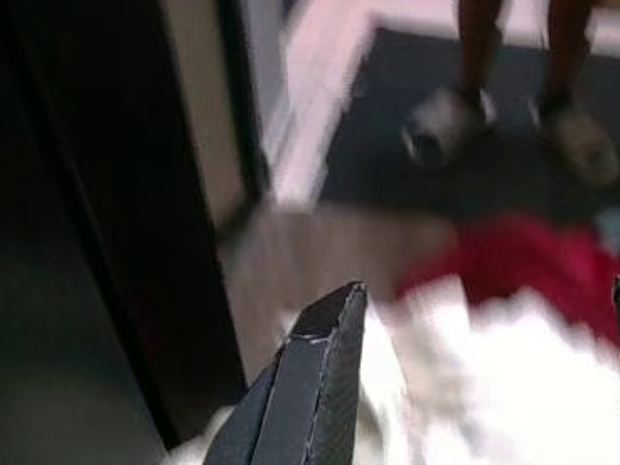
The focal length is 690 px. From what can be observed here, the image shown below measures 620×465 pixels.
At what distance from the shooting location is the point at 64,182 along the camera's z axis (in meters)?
0.249

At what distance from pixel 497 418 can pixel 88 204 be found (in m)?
0.166

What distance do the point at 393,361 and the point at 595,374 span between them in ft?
0.265

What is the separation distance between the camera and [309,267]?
3.692 feet

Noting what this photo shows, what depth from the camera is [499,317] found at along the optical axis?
10.67 inches

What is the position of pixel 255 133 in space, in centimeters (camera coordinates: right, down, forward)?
(-8.7, -16.0, 113.4)

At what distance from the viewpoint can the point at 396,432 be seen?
24.8cm

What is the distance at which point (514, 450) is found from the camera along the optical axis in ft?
0.696

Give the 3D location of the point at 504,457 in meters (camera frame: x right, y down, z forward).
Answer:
(0.062, 0.071, 0.212)

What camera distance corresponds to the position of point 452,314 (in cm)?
27.7

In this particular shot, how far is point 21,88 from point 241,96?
34.56 inches

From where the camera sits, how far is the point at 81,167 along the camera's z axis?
10.19 inches

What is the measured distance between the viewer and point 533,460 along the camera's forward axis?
207mm

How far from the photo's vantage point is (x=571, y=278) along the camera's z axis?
0.271m

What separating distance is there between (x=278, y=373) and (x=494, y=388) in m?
0.168

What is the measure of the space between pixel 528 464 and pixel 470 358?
50mm

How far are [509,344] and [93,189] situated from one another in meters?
0.166

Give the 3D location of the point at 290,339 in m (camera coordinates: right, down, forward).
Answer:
(-0.002, 0.014, 0.090)
